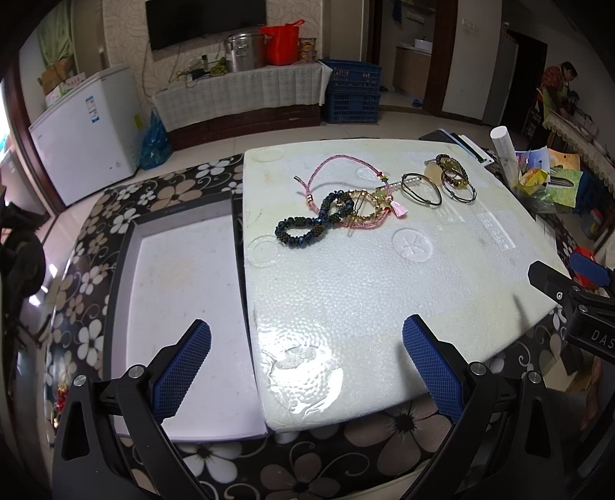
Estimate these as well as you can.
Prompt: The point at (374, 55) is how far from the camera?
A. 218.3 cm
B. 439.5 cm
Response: A.

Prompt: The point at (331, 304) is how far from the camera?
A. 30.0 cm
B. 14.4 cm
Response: B.

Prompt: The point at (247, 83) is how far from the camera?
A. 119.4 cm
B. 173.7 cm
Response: A.

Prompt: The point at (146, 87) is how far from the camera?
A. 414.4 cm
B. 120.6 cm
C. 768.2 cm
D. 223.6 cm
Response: B.

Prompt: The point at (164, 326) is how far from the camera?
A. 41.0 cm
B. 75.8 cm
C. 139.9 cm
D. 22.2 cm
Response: D.

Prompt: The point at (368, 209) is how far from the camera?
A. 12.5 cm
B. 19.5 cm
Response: B.

